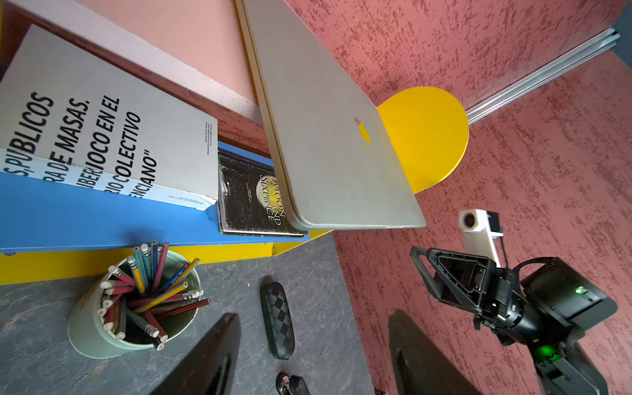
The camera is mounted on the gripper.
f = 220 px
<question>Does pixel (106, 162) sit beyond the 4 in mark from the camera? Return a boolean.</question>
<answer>True</answer>
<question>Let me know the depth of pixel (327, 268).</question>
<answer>Roughly 32.4 in.</answer>
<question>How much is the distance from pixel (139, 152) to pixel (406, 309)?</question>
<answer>Straight line: 34.3 in.</answer>
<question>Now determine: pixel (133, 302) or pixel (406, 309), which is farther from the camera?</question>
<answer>Looks like pixel (406, 309).</answer>
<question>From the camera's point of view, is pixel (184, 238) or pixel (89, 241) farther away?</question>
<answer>Pixel (184, 238), I'd say.</answer>
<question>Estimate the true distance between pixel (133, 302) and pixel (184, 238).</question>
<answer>3.7 in or so.</answer>
